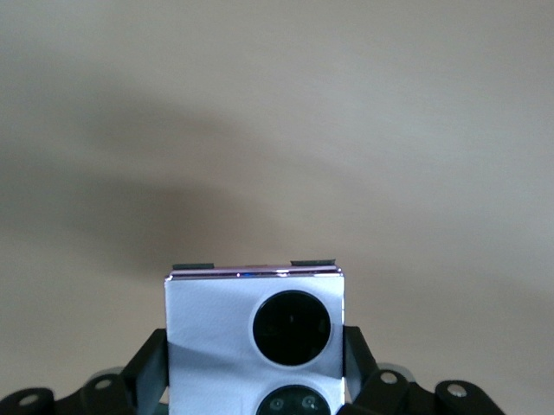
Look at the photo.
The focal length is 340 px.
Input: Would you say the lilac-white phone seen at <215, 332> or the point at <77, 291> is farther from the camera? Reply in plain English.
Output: Checking the lilac-white phone seen at <215, 332> against the point at <77, 291>, the farther from the camera turns out to be the point at <77, 291>.
